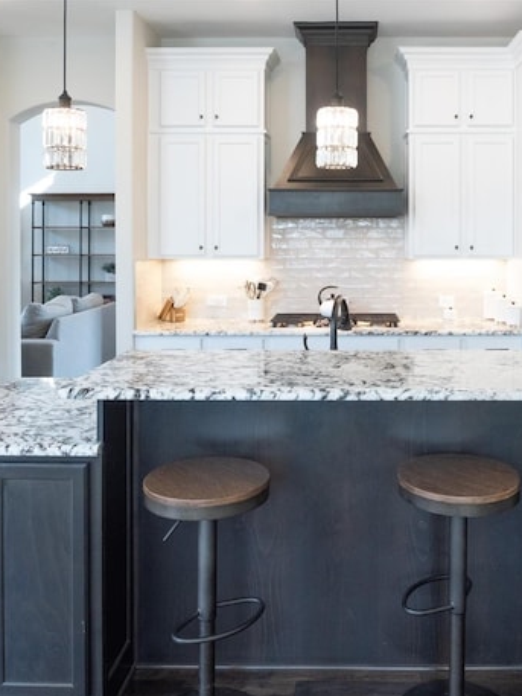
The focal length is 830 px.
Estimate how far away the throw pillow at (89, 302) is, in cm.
832.8
